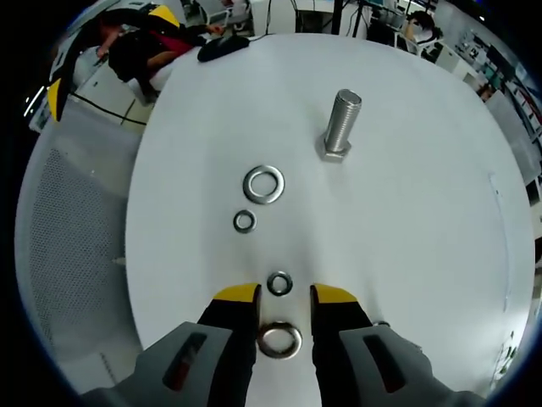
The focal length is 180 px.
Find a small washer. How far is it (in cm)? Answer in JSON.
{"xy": [245, 222], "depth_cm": 14.1}
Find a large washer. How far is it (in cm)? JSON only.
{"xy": [262, 184], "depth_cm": 15.0}
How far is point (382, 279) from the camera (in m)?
0.12
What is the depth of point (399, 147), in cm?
16.0
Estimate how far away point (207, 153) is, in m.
0.17
